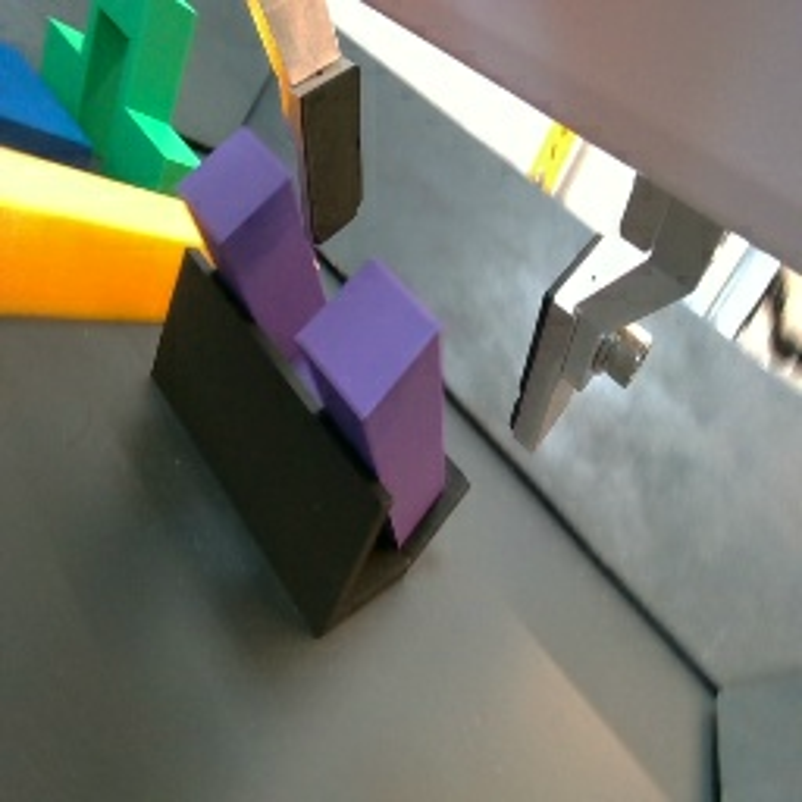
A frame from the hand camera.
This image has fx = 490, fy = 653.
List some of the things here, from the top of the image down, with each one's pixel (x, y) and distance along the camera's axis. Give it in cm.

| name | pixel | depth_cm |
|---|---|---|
| green block | [123, 76] | 29.4 |
| blue block | [32, 120] | 24.8 |
| yellow block | [546, 170] | 51.9 |
| purple block | [245, 208] | 16.2 |
| yellow block | [73, 242] | 19.9 |
| purple block | [374, 355] | 13.7 |
| black block holder | [286, 471] | 17.5 |

